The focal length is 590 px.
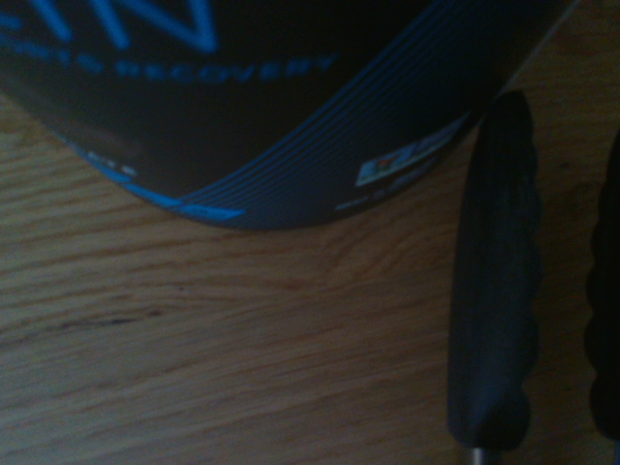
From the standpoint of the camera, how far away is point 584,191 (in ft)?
0.504

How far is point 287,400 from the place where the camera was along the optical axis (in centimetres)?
13.8

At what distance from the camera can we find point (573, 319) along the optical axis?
148 millimetres

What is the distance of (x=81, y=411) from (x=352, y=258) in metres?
0.072

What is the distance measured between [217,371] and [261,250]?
30mm

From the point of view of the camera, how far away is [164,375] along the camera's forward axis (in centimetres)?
13.7

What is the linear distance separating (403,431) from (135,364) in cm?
6.4

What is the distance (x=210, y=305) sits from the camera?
0.140 m

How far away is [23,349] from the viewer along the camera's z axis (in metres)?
0.137

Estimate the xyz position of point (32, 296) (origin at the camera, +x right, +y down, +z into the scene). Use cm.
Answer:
(-6.5, 1.6, 13.9)

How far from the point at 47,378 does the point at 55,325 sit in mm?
12

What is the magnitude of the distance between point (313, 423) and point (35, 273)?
74mm

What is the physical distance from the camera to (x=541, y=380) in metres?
0.145

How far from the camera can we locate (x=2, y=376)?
0.446 feet

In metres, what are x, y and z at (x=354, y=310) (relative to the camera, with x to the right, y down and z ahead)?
(0.010, 0.020, 0.142)

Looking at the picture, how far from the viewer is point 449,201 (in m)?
0.148

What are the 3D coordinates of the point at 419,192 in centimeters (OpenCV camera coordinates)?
(2.7, -0.9, 14.7)

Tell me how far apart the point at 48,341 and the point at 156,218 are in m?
0.037
